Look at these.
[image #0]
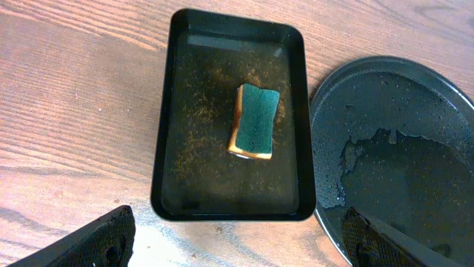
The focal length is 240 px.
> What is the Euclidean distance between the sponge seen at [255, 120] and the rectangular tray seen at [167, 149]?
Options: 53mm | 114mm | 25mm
114mm
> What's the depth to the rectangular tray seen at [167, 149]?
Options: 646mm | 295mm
295mm
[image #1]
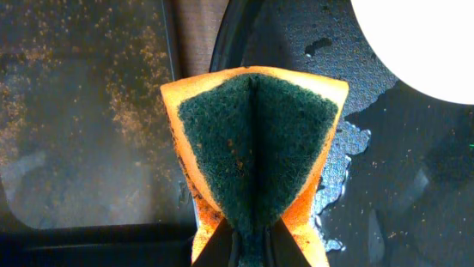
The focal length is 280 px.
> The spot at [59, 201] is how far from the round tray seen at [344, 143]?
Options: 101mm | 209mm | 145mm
209mm
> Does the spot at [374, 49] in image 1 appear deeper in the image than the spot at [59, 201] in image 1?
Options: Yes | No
No
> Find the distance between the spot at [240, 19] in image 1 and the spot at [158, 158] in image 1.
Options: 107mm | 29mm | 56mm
107mm
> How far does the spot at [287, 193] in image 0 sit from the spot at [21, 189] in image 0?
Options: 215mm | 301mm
301mm
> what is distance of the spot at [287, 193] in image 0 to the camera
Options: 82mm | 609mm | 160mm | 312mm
312mm
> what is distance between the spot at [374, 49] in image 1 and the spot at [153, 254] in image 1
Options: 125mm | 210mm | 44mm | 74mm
210mm
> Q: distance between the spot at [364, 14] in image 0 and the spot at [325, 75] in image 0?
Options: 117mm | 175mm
175mm
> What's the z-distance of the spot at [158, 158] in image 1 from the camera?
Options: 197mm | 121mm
197mm
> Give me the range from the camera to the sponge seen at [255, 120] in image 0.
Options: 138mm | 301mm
301mm
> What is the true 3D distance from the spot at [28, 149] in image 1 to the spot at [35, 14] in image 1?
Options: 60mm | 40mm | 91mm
91mm
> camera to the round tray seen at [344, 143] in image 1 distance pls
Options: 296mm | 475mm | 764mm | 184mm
184mm
